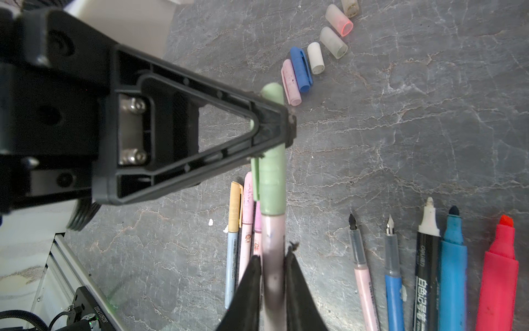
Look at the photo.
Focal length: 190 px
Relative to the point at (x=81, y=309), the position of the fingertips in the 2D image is higher.
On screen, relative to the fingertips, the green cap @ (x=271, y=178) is higher.
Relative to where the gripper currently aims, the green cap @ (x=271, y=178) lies 0 centimeters right and 4 centimeters up.
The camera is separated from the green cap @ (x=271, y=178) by 9 centimeters.
